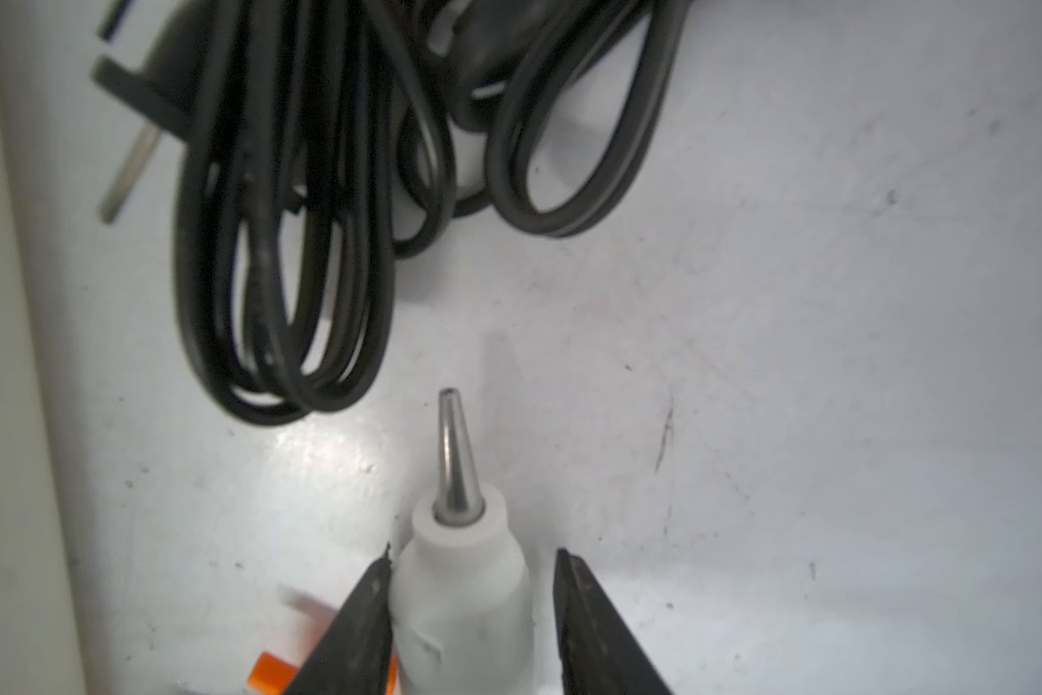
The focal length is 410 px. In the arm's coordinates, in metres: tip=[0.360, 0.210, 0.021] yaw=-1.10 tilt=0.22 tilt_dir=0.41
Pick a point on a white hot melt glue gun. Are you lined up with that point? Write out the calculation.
White hot melt glue gun: at (467, 614)
Going straight down, the gripper lands at: (480, 580)
Gap right in the image: about -0.003 m
Gap up in the image: about 0.008 m, after correcting for the viewing angle (in raw pixels, the point is below the landing spot)
Image right, in the arm's axes = (cos(yaw), sin(yaw)) = (cos(-1.10), sin(-1.10)) = (0.454, -0.891)
Image up, in the arm's axes = (-sin(yaw), cos(yaw)) = (0.891, 0.454)
Move = gap right * image right + gap up * image up = -0.003 * (0.454, -0.891) + 0.008 * (0.891, 0.454) = (0.006, 0.006) m
Goal = tip + move = (0.360, 0.210) + (0.006, 0.006) = (0.366, 0.216) m
Length of the move = sqrt(0.006^2 + 0.006^2) = 0.008 m
Lined up (within 0.02 m)? 0.008 < 0.02, so yes
